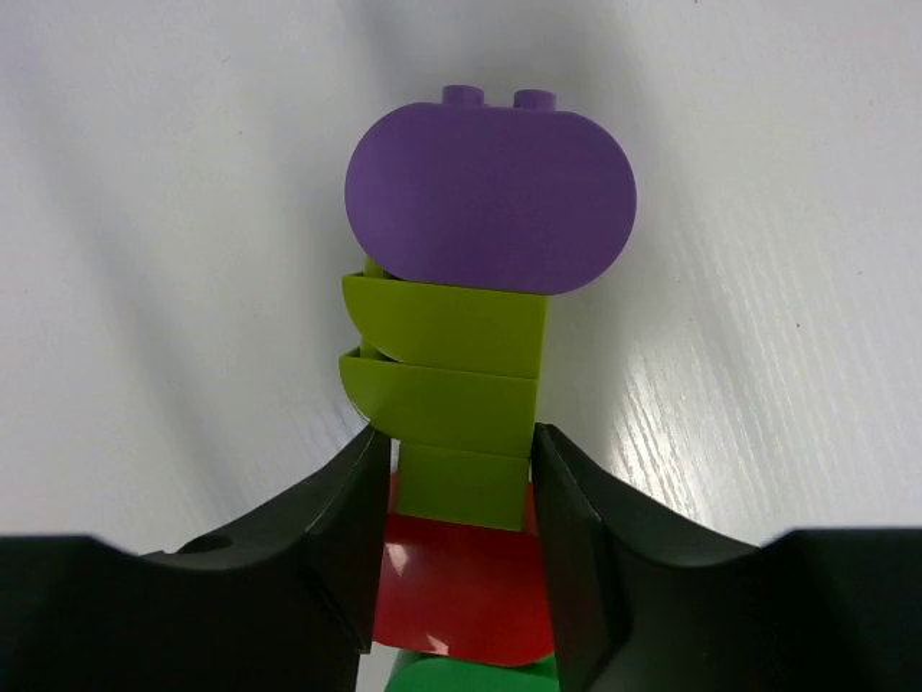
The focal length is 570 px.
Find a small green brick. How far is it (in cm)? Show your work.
Pixel: (453, 486)
Edges: (399, 479), (525, 494)
Apparent size = √((525 - 399)² + (494 - 479)²) = 127 px
Physical size ≈ 3.0 cm
Depth = focal length × physical size / apparent size = 570 × 3.0 / 127 = 13.5 cm
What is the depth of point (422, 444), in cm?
13.2
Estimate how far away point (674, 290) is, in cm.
15.0
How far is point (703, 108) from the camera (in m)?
0.14
